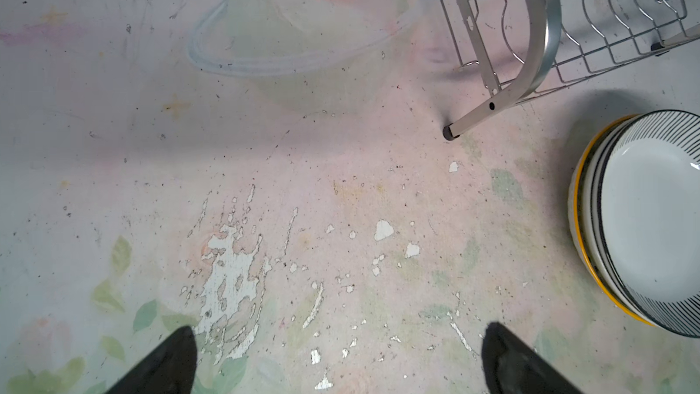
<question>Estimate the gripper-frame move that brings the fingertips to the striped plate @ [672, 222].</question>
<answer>37.5 cm right, 11.5 cm down, 20.2 cm forward</answer>
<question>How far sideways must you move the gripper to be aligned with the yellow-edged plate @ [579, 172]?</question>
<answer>24.2 cm right</answer>
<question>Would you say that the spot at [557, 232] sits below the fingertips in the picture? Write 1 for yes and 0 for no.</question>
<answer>0</answer>
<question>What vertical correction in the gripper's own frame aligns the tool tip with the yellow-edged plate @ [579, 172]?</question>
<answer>5.4 cm down</answer>
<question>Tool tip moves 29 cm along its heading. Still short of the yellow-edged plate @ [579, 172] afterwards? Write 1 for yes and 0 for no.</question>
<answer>0</answer>
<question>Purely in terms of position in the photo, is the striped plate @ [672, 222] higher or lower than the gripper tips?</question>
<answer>higher</answer>
